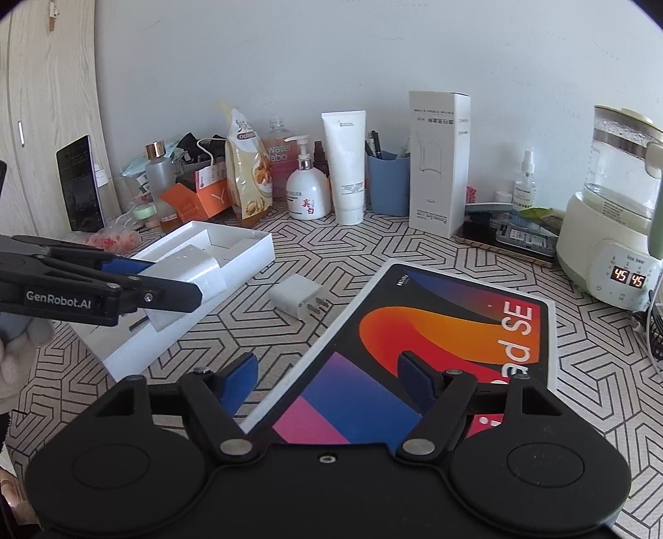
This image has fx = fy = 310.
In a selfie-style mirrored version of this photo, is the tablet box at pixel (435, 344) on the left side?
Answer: yes
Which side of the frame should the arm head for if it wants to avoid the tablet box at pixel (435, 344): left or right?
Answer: left
